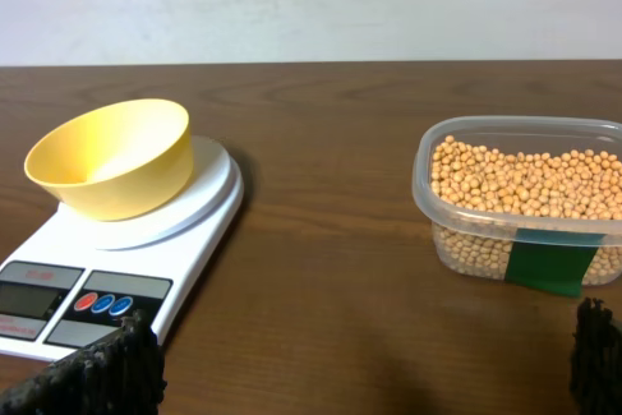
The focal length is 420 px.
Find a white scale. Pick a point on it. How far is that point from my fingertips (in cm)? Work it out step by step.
Where the fingertips would meet: at (358, 359), depth: about 9.5 cm
White scale: at (95, 271), depth: about 29.6 cm
Forward = object depth - fingertip depth = 29.6 - 9.5 = 20.1 cm
Right of the fingertips: about -19.0 cm
Down from the fingertips: about 1.2 cm
Distance = sqrt(forward^2 + right^2 + down^2) = sqrt(20.1^2 + (-19.0)^2 + 1.2^2) = 27.7 cm
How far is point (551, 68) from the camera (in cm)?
52.1
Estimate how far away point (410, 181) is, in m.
0.37
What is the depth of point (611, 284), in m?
0.27
